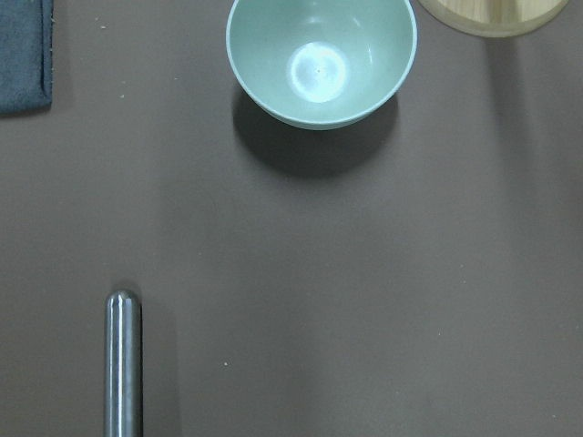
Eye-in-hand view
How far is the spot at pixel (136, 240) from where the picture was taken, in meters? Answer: 0.332 meters
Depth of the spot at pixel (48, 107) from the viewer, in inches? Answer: 13.9 inches
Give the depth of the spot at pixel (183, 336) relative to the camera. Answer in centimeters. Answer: 31.9 centimeters
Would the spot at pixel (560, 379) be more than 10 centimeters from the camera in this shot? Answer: yep
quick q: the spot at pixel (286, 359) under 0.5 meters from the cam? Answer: yep
